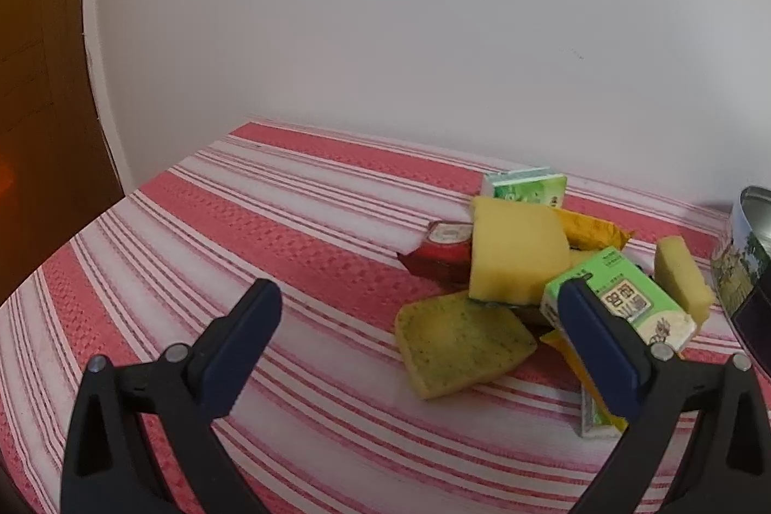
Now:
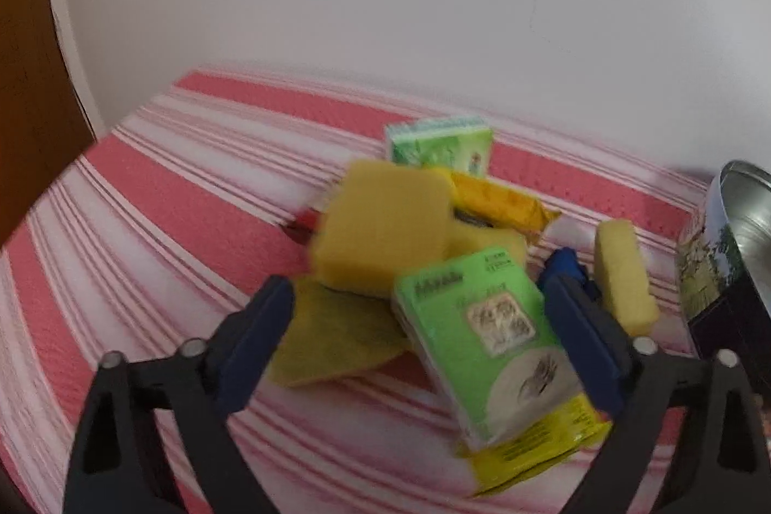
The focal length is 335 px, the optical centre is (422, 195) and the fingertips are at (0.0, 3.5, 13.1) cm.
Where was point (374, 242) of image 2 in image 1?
[517, 257]
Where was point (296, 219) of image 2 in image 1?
[410, 254]
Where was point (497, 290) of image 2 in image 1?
[617, 278]
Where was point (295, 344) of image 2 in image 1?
[441, 355]
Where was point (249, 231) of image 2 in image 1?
[356, 266]
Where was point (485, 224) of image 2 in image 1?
[575, 248]
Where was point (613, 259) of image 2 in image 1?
[674, 263]
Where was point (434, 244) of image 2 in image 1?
[563, 255]
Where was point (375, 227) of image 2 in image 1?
[515, 246]
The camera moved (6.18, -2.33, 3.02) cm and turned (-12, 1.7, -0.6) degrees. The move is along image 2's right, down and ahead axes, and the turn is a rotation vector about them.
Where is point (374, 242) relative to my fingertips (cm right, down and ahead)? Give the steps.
In image 1: (517, 257)
Lens distortion: small
Corrected for the turn = (517, 257) rotated by (12, -1.7, 0.6) degrees = (505, 187)
Disparity in x = 505 - 374 = 131 px
Pixels from centre = 505 - 422 = 83 px
Depth = (focal length × move right - pixels from centre × move ahead) / disparity = (335 × 6.18 - 83 × 3.02) / 131 = (2070.3 - 250.66) / 131 = 1819.64 / 131 = 13.9 cm
Right of the camera = (x - centre x) × depth / focal length = (374 - 422) × 13.9 / 335 = -2.0 cm
Down from the camera = (y - centre y) × depth / focal length = (242 - 195) × 13.9 / 335 = 2.0 cm
From the fingertips = (right, down, depth) - fingertips = (-2.0, 2.0, 13.9) - (0.0, 3.5, 13.1) = (-2.0, -1.5, 0.8) cm
Between the fingers? maybe
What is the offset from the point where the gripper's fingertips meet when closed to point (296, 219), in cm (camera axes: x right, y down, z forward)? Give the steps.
In image 1: (410, 254)
Lens distortion: small
Corrected for the turn = (410, 254) rotated by (12, -1.7, 0.6) degrees = (400, 183)
Disparity in x = 400 - 296 = 104 px
Pixels from centre = 400 - 422 = -22 px
Depth = (focal length × move right - pixels from centre × move ahead) / disparity = (335 × 6.18 - (-22) × 3.02) / 104 = (2070.3 - (-66.44)) / 104 = 2136.74 / 104 = 20.5 cm
Right of the camera ≈ -8.2 cm
Down from the camera ≈ 1.6 cm
From the fingertips = (right, down, depth) - fingertips = (-8.2, 1.6, 20.5) - (0.0, 3.5, 13.1) = (-8.2, -1.9, 7.4) cm
Between the fingers? no
